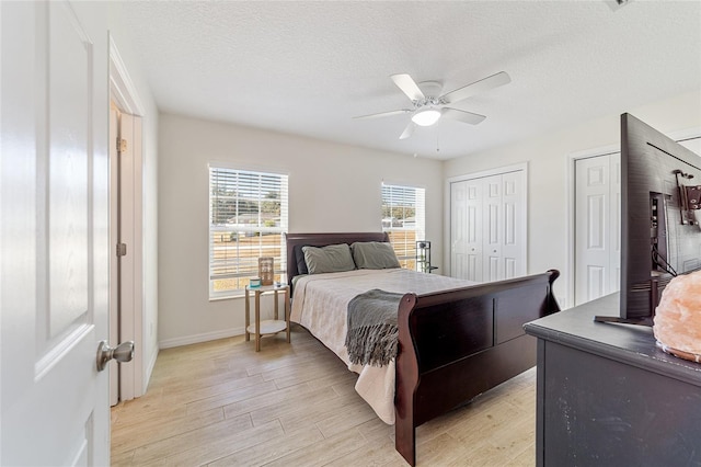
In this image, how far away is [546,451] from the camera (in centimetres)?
83

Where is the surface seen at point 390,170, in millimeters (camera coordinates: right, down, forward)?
(648, -1021, 4586)

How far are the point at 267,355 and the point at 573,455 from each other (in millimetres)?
2571

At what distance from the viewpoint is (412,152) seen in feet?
15.2

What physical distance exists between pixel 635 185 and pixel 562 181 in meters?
3.35

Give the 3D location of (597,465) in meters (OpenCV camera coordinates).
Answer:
(0.63, 0.59, 0.72)

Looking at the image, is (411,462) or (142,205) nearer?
(411,462)

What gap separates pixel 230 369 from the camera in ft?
8.32

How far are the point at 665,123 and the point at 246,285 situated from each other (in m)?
4.70

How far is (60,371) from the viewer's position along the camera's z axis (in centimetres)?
52

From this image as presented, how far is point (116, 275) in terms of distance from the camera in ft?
6.80

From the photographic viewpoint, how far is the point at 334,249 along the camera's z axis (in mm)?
3695

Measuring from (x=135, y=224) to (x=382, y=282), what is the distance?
221cm

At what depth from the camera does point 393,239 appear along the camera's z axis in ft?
15.4

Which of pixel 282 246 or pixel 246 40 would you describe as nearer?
pixel 246 40

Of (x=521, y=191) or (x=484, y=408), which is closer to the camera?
(x=484, y=408)

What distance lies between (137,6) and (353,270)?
297 centimetres

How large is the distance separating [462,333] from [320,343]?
1.78 m

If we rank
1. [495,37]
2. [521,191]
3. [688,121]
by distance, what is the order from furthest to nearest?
[521,191]
[688,121]
[495,37]

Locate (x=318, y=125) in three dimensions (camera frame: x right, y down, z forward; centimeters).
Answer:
(-39, -129, 338)

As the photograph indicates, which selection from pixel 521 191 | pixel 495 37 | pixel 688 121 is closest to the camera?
pixel 495 37

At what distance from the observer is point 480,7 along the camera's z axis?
163cm

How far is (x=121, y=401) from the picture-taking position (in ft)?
6.78
